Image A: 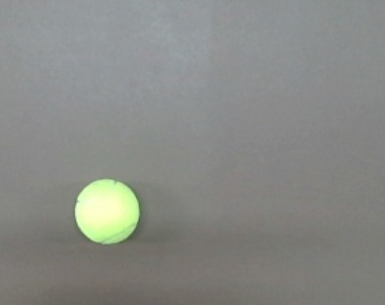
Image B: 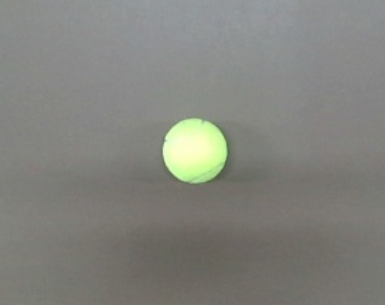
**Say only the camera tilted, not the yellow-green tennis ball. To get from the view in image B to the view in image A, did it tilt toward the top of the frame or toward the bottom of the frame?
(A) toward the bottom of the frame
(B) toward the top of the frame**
(B)

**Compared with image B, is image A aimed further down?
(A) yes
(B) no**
(B)

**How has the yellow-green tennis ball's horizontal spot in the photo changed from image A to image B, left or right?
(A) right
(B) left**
(A)

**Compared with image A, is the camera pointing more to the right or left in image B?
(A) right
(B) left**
(B)

